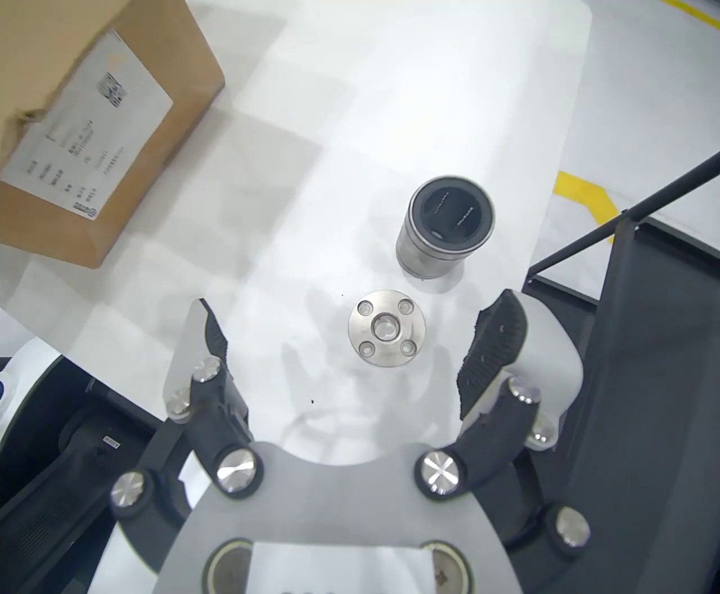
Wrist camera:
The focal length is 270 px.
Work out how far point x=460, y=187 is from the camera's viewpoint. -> 6.2 in
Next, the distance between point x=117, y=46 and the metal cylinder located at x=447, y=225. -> 10.2 in
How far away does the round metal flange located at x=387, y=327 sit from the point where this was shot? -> 8.4 in
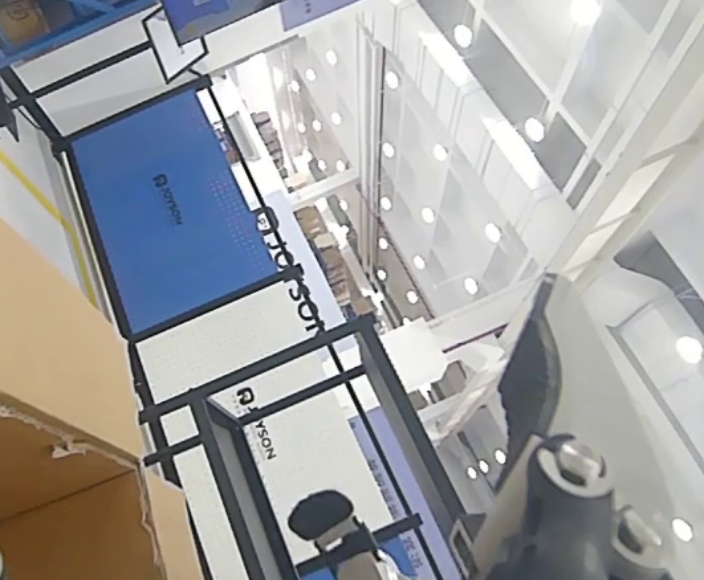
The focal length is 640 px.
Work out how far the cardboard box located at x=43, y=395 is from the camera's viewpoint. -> 15.3 in
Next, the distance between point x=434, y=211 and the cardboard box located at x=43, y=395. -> 314.3 in
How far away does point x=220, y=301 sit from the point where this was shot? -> 140.7 in
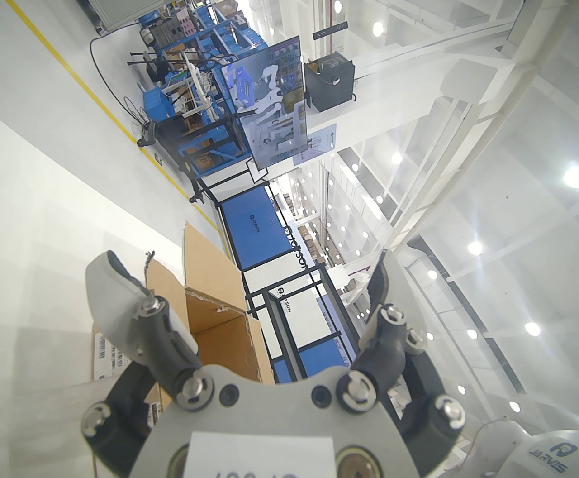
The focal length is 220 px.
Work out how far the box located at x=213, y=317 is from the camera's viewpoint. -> 20.2 in
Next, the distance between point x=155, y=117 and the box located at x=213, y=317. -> 126.1 in
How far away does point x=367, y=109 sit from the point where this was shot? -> 144.1 in
